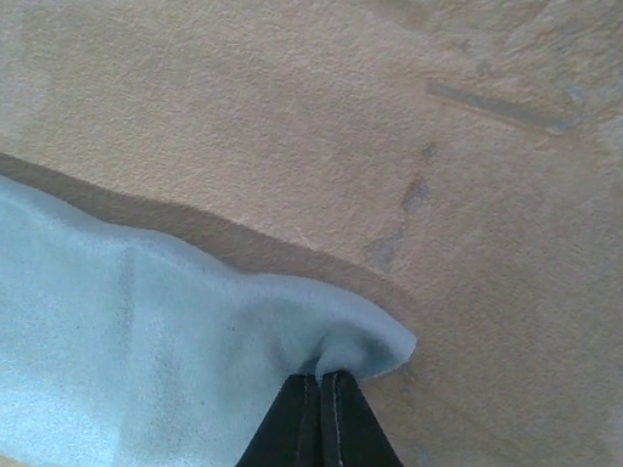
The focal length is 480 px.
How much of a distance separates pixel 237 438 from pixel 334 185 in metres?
0.06

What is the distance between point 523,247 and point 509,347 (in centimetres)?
1.9

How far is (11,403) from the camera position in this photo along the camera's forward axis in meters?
0.11

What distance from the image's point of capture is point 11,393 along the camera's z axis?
10.9cm

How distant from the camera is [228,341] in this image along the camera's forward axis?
95mm

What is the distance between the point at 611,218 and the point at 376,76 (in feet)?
0.16

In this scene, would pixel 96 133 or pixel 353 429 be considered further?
pixel 96 133

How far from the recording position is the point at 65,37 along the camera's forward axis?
9.4 cm

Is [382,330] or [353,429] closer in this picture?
[353,429]

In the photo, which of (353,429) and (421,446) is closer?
(353,429)

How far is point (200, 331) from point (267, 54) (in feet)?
0.18

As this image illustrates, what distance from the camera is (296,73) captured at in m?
0.09

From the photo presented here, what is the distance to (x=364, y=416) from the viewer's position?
0.07m

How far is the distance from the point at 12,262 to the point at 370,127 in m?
0.08

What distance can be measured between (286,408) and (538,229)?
5.3 cm

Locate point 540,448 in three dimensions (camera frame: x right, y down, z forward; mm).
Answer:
(44, 41, 90)

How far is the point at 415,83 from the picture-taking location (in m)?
0.08

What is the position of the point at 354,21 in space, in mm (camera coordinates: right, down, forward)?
(8, -37, 84)

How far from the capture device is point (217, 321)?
0.09 m

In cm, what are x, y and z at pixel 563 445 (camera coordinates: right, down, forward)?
(4.8, 4.1, 8.9)

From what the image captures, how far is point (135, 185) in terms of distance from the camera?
0.316ft
